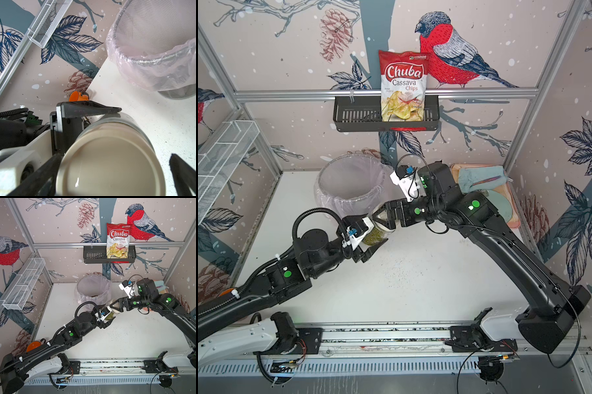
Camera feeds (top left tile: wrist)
- Euclidean distance to the beige lid at (109,169) from fingertips: 12 millimeters
